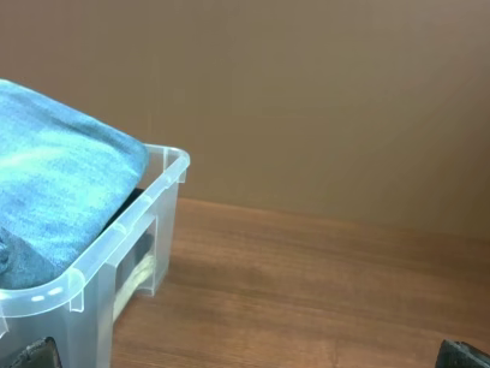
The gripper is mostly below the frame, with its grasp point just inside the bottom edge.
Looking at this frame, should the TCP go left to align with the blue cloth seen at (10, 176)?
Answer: yes
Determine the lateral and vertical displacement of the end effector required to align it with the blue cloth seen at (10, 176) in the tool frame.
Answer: left by 8 inches and down by 1 inch
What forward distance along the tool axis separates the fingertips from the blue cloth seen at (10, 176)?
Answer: around 8 inches
